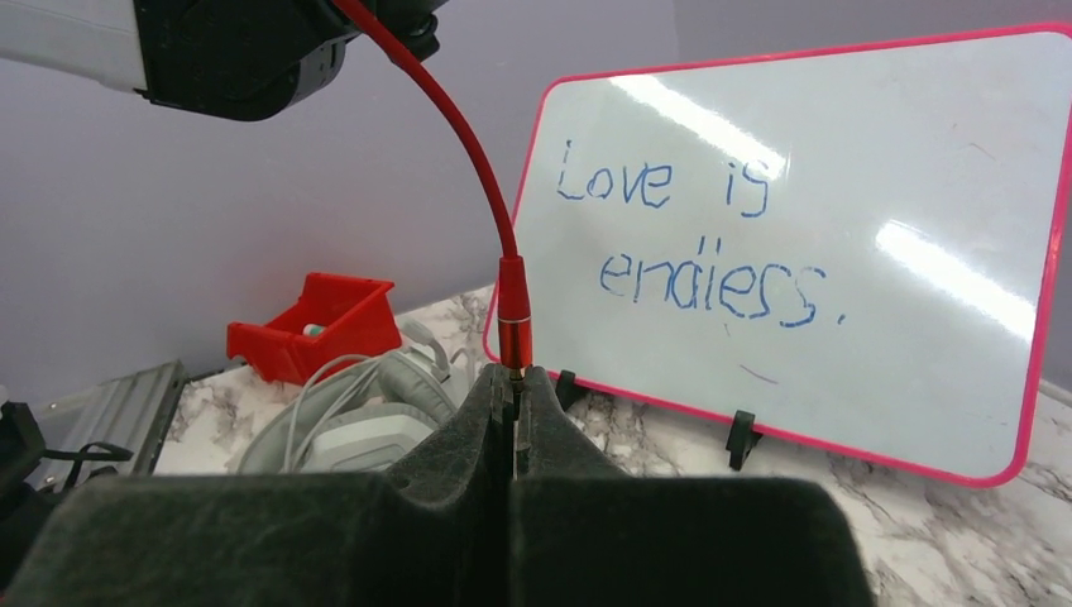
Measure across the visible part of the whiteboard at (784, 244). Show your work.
Actual size ≈ 28.9 cm
Edge pixels: (757, 421), (814, 52)
Size in pixels = √((814 - 757)² + (421 - 52)²) = 373 px
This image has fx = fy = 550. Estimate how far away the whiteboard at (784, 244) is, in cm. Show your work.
Distance = focal length · actual size / size in pixels = 550 · 28.9 / 373 = 42.6 cm
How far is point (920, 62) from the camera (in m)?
0.384
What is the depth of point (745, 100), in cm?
45.1
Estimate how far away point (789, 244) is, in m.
0.410
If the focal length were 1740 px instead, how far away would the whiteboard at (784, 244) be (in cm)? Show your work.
Distance = focal length · actual size / size in pixels = 1740 · 28.9 / 373 = 134.8 cm
